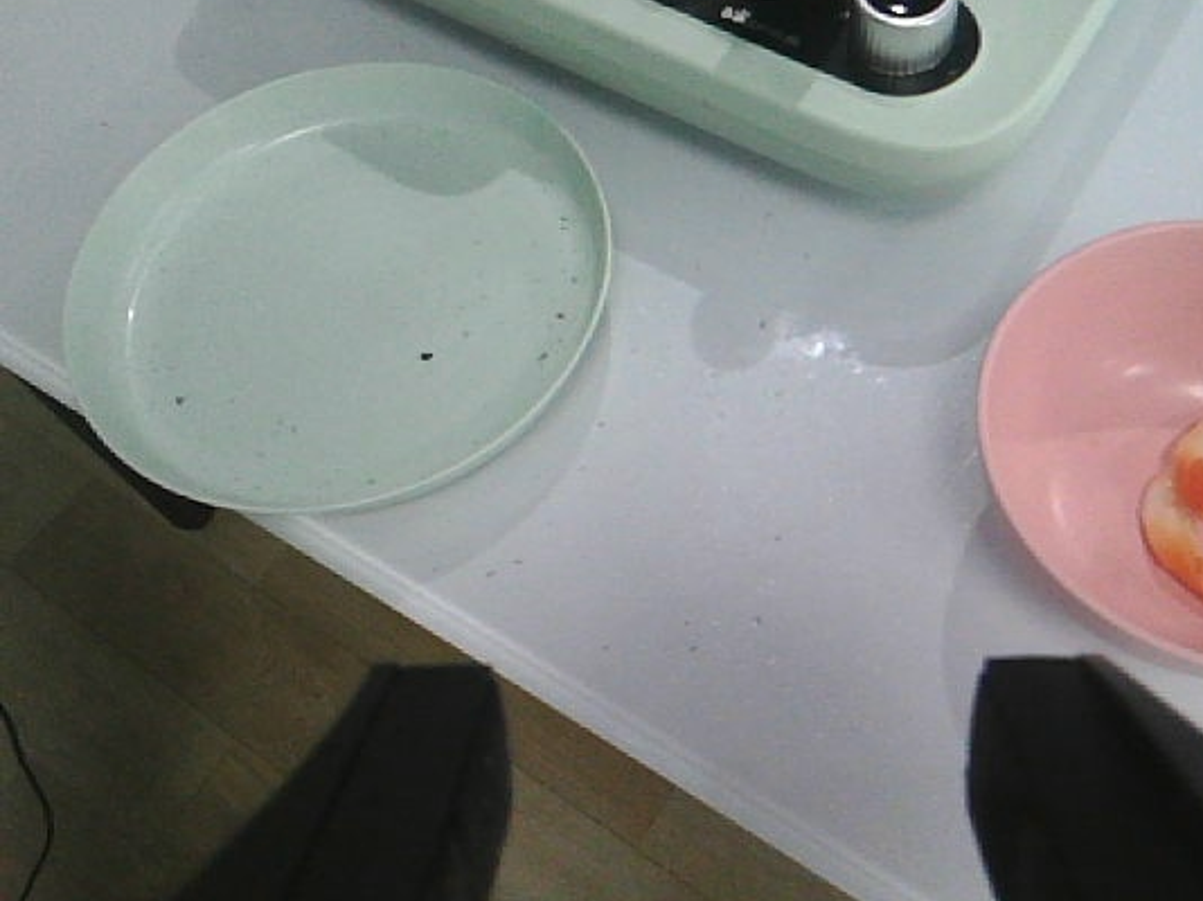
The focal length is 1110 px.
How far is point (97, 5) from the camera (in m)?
0.479
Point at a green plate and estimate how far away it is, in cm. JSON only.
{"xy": [339, 289], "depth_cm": 39.6}
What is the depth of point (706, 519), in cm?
35.4
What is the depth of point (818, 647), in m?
0.334
